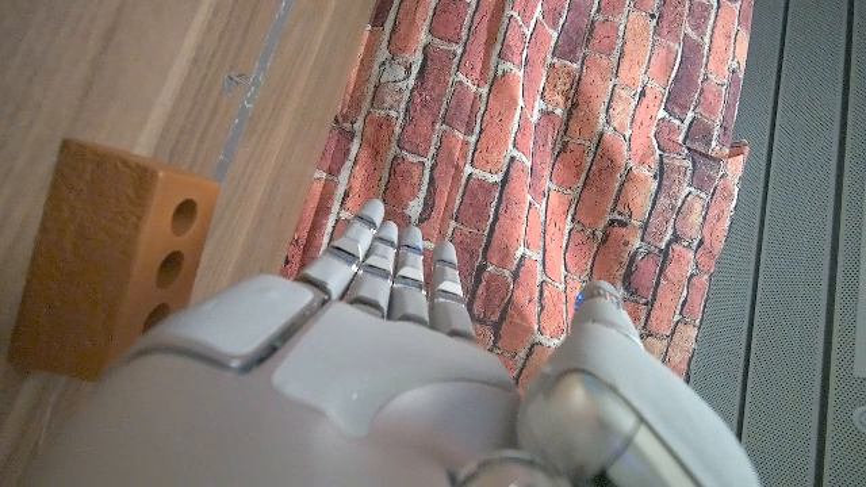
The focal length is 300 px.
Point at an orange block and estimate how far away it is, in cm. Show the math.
Location: (127, 211)
Edges: (83, 378), (142, 157)
Apparent span = √((142 - 83)² + (378 - 157)²) = 229 px
Actual span ≈ 9.8 cm
Depth = focal length × actual span / apparent span = 300 × 9.8 / 229 = 12.8 cm
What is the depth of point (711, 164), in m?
0.62
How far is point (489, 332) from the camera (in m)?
0.57
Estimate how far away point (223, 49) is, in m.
0.21
